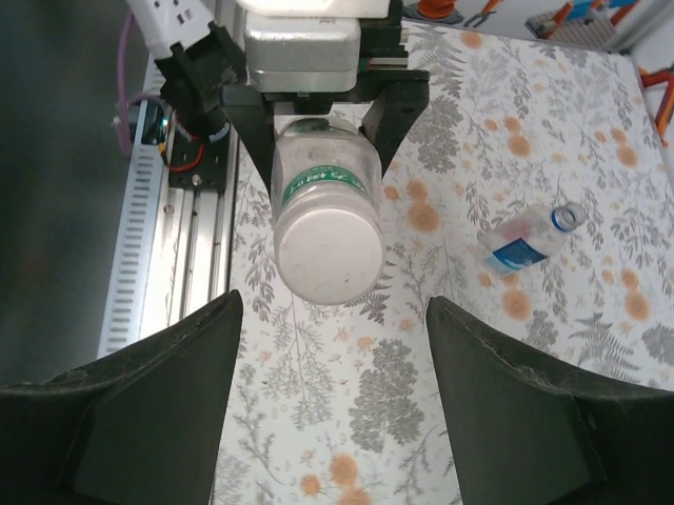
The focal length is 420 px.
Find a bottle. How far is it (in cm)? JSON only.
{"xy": [534, 236], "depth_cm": 45.7}
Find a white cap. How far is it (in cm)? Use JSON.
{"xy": [329, 239], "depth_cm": 13.9}
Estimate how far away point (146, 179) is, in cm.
52.1
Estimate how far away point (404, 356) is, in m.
0.508
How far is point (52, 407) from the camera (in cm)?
5.1
